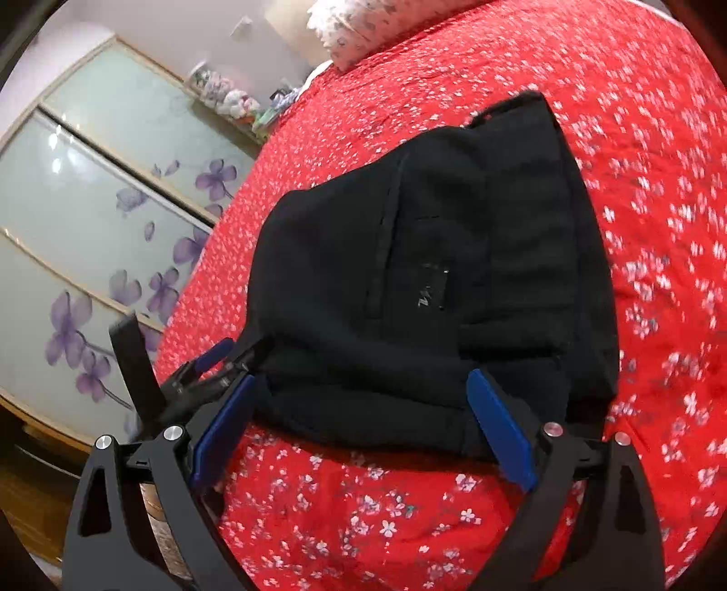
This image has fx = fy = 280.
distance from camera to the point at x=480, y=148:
14.3 cm
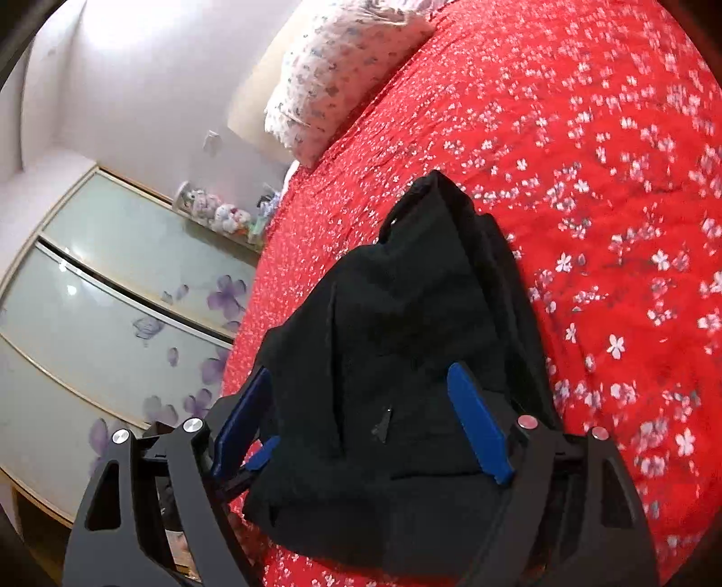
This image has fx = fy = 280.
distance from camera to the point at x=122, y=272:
139.7 cm
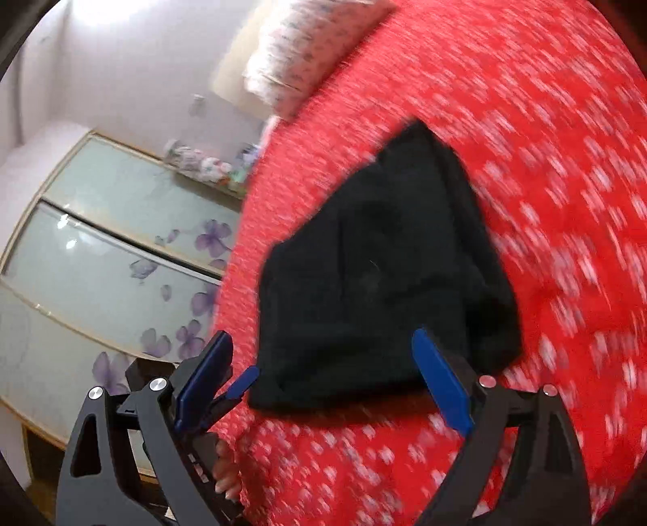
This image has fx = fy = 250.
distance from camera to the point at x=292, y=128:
86.8 cm
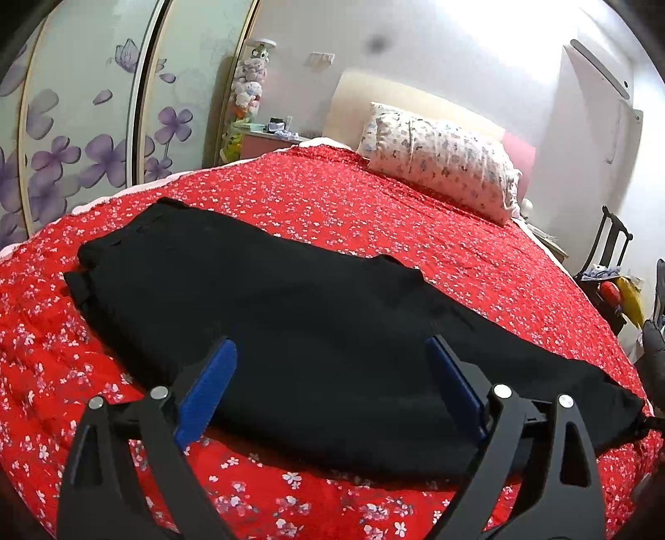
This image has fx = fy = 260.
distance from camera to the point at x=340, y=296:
23.5 cm
